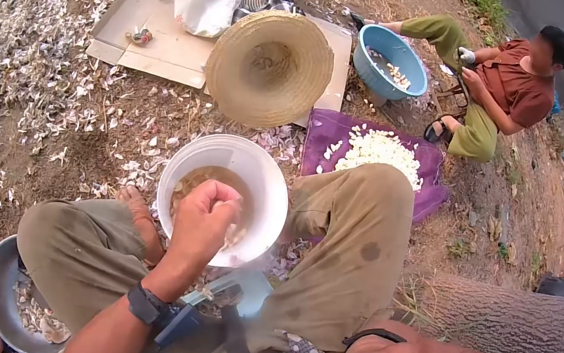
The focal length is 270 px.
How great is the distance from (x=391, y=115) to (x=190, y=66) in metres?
0.912

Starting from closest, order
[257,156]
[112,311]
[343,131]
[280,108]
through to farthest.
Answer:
[112,311] → [257,156] → [280,108] → [343,131]

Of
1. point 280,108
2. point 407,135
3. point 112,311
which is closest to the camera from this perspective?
point 112,311

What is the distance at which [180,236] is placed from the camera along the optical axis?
297mm

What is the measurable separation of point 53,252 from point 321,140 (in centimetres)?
88.2

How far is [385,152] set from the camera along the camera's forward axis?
3.511 ft

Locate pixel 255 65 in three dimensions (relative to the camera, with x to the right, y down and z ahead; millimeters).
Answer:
(-86, -390, 889)

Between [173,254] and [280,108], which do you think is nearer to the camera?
[173,254]

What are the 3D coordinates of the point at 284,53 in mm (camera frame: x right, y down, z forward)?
(15, -420, 855)

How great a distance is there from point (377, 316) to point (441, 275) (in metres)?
0.620

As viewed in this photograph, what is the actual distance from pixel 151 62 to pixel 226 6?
0.355 metres

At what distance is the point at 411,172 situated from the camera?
1107 millimetres

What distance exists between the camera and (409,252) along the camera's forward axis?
1049 mm

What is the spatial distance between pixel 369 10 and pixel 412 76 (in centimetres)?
57.6

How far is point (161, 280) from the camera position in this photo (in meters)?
0.265

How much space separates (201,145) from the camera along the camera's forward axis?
53.7cm

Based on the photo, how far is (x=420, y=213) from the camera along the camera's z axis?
3.421ft

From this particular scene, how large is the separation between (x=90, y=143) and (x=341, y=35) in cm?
113.3

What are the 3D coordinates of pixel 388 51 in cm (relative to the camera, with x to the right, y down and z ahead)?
(54.6, -62.4, 117.3)

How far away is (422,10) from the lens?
1759 millimetres

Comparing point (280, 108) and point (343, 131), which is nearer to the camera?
point (280, 108)

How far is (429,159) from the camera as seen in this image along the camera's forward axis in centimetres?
120.1
